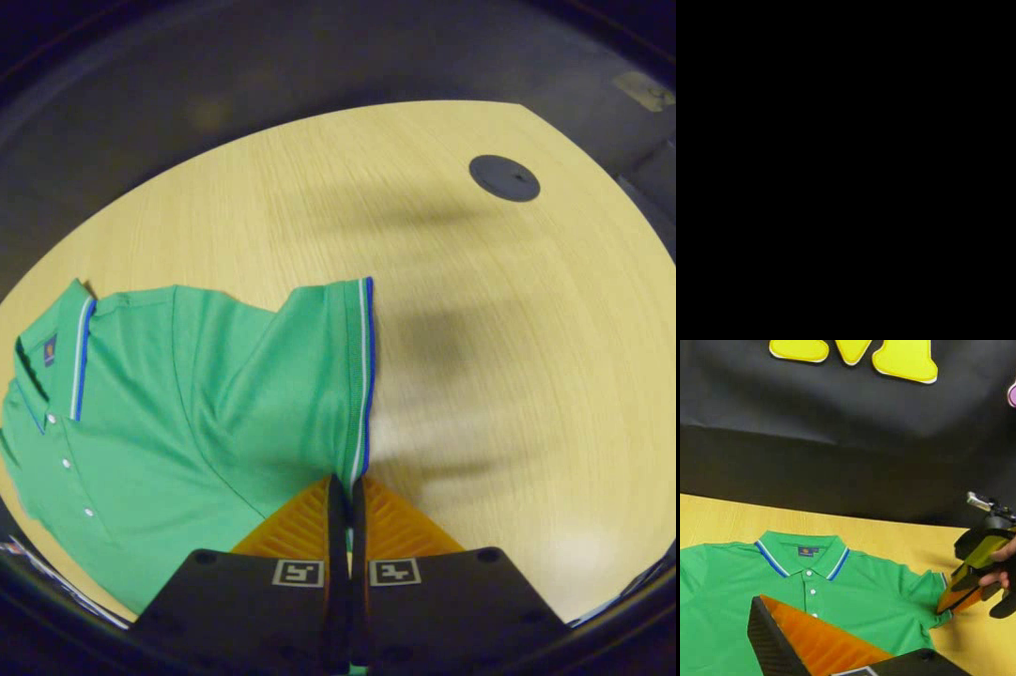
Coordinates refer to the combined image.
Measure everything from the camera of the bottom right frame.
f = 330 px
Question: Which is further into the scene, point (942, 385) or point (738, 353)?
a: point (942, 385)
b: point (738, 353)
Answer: a: point (942, 385)

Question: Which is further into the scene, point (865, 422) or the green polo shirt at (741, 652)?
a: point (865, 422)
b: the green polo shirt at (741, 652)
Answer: a: point (865, 422)

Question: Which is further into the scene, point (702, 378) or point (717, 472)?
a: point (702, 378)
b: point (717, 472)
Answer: b: point (717, 472)

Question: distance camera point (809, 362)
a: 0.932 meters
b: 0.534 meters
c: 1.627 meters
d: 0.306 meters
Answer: b: 0.534 meters

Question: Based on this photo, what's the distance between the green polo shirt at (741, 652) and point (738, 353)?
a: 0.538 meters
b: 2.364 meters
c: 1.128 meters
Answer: a: 0.538 meters

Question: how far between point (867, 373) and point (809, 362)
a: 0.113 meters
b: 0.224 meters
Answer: a: 0.113 meters

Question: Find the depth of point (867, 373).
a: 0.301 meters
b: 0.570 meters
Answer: b: 0.570 meters

